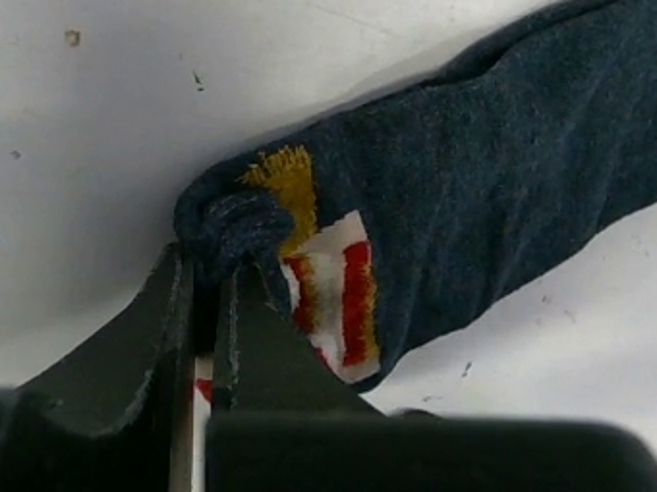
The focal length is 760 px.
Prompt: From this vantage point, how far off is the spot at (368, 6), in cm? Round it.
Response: 15

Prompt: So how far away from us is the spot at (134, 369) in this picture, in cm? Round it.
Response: 8

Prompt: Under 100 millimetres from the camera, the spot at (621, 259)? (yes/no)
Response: no

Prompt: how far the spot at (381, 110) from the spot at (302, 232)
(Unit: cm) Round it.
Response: 3

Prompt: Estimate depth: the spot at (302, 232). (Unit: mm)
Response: 161

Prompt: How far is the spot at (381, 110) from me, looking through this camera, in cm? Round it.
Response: 16

